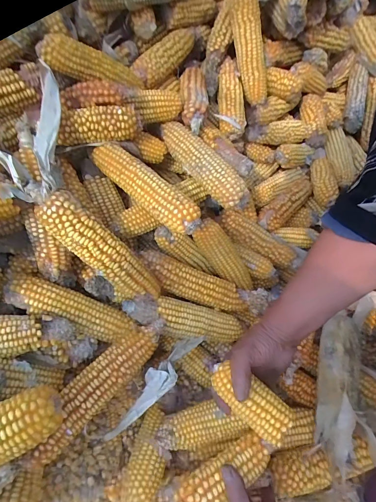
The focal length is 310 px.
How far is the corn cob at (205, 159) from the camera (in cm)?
47.3
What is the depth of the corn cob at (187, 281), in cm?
46.8
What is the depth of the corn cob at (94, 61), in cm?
42.6
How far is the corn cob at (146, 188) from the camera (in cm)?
41.4
